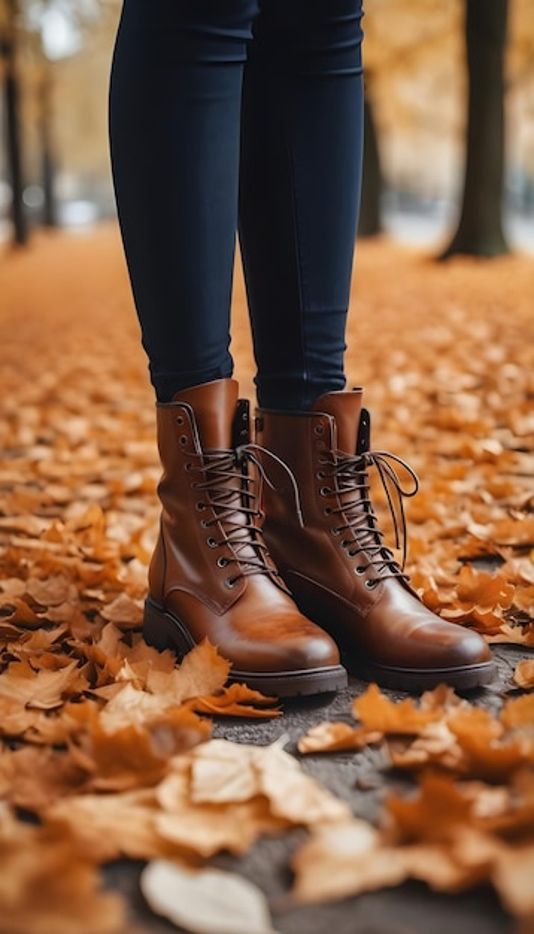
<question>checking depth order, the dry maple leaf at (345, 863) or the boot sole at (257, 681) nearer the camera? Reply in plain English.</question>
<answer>The dry maple leaf is closer to the camera.</answer>
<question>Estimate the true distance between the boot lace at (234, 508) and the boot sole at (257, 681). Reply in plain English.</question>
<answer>About 0.5 ft apart.</answer>
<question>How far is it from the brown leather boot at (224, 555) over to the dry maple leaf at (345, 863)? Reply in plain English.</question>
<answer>About 1.2 ft.</answer>
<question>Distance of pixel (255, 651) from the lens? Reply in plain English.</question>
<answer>Looks like 4.3 ft.</answer>
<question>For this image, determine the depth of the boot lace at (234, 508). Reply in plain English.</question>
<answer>Roughly 4.6 ft from the viewpoint.</answer>
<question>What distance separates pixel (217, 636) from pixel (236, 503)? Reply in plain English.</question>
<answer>The distance is about 0.4 ft.</answer>
